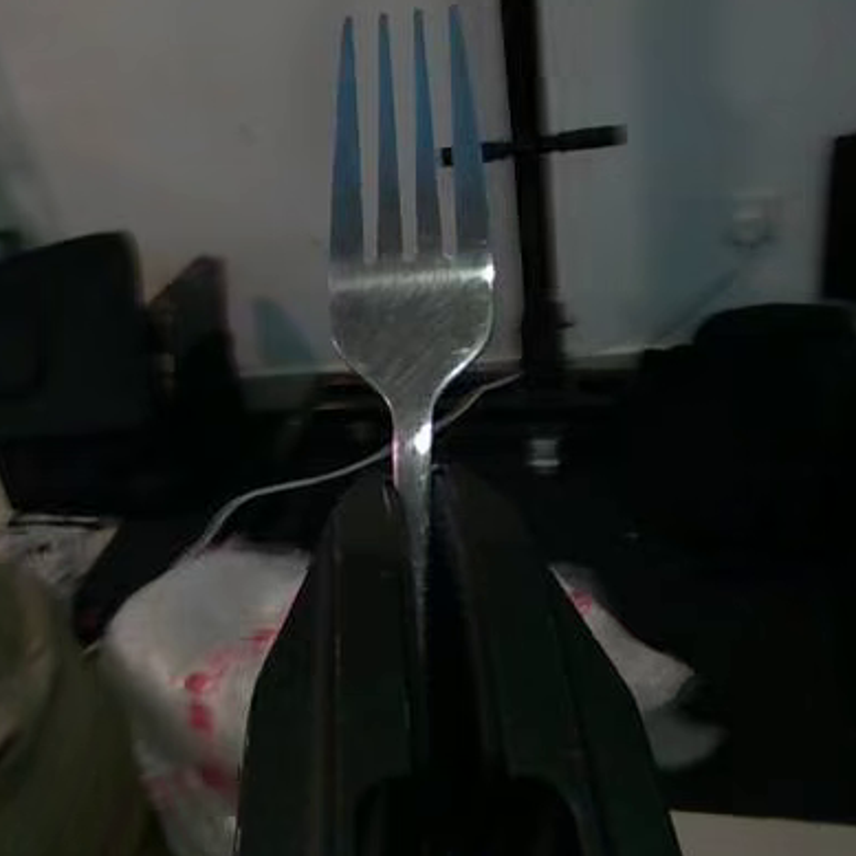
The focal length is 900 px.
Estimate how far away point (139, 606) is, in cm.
100.4
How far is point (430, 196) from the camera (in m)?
0.126
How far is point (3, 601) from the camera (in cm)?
88.9
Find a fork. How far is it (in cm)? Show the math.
Position in the image: (410, 317)
Opposite edges: (334, 339), (490, 330)
Apparent span = √((490 − 334)² + (339 − 330)²) = 156 px
Real span ≈ 2.0 cm
Distance = focal length × real span / apparent span = 900 × 2.0 / 156 = 11.5 cm
